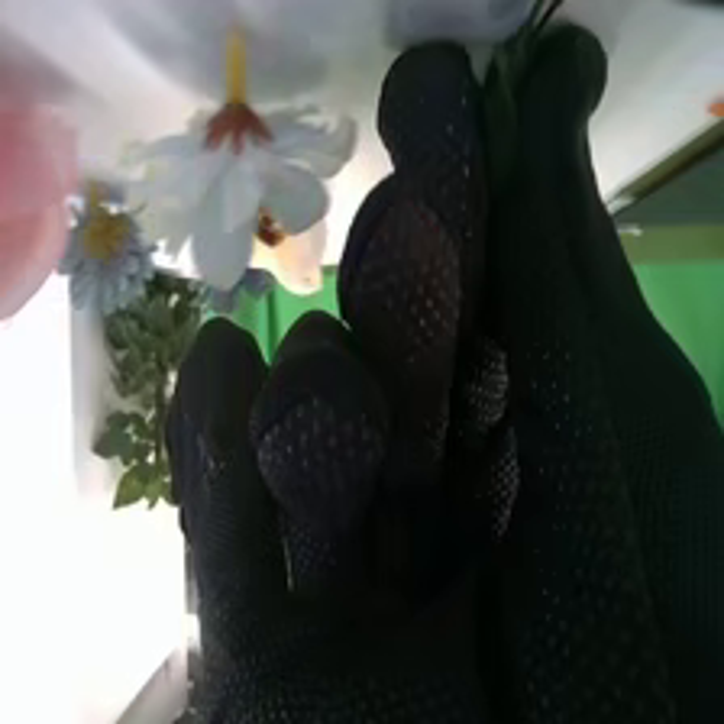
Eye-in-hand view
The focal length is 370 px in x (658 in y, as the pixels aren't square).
Question: Say whether the spot at (79, 447) is located less than 1.6 metres from the camera that shot this. Return a boolean.
Answer: False

Question: Along the viewing direction, how far away is the spot at (166, 366) in metres?
Answer: 2.68 metres.

Question: How far is the spot at (153, 311) located from the spot at (79, 447) in metres?
Answer: 0.70 metres.

